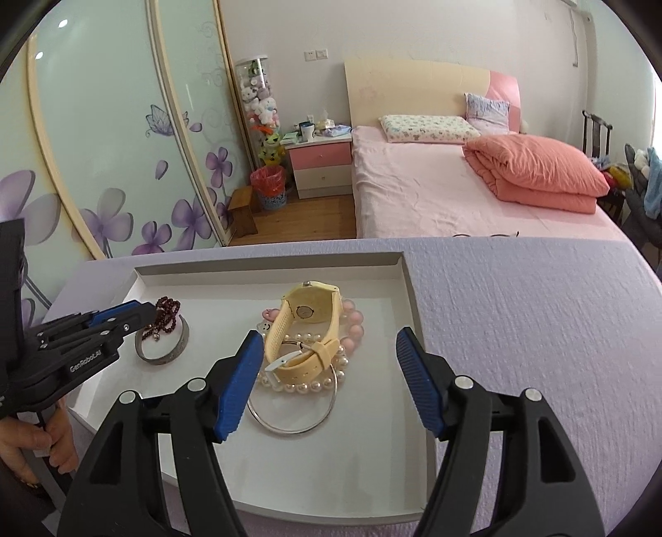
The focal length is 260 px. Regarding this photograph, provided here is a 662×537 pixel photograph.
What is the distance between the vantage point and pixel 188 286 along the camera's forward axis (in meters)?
0.263

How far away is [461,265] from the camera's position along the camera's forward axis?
0.803ft

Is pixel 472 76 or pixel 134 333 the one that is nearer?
pixel 134 333

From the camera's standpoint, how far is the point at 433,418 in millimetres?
66

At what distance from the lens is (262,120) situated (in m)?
1.614

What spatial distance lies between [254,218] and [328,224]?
58.3 cm

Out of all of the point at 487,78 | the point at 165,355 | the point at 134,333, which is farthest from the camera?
the point at 487,78

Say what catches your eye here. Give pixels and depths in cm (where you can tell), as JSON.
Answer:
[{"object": "white tray", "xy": [405, 298], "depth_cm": 20.5}, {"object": "yellow watch", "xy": [308, 330], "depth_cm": 19.8}, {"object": "pearl bracelet", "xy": [306, 386]}]

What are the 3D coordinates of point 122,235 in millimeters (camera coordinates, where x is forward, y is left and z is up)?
(773, 839, 134)

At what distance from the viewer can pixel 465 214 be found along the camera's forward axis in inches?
32.37

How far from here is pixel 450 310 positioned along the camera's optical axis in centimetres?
20.8

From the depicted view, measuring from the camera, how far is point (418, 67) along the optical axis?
1377mm

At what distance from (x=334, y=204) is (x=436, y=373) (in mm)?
1784

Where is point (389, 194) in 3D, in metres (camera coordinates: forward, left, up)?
(0.971, -0.234, 0.295)

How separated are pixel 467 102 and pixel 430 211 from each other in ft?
4.526

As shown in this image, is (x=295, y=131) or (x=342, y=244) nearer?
(x=342, y=244)

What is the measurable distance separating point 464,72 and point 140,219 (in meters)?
2.326

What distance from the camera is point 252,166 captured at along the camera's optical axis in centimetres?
203.2
